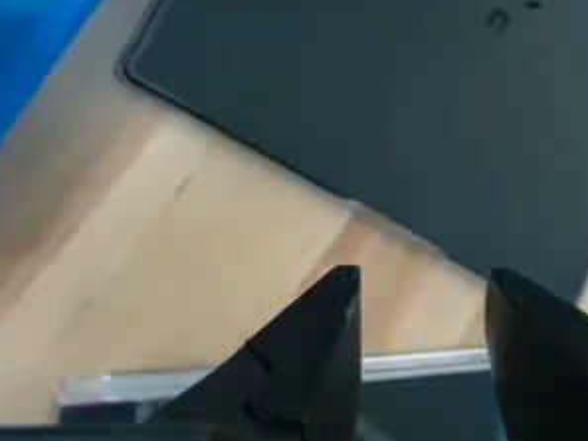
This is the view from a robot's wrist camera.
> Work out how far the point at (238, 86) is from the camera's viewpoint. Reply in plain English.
Approximately 13.3cm.
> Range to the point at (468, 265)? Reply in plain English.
Around 17.0cm.
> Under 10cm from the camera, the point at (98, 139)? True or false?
False.
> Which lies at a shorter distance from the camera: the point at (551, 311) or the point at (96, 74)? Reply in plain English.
Should be the point at (551, 311).
